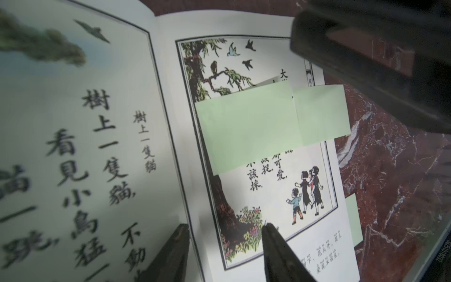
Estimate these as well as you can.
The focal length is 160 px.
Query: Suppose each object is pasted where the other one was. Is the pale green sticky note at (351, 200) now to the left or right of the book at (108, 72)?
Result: left
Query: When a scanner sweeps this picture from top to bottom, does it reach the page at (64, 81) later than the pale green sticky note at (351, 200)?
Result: no
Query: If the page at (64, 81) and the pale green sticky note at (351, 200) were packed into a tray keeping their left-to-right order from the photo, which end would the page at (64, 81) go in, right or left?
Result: left
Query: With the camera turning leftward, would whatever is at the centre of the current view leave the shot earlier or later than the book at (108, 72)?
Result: earlier
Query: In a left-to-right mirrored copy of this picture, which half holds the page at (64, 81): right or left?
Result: right
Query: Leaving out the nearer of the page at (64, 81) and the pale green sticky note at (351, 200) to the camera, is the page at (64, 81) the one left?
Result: no
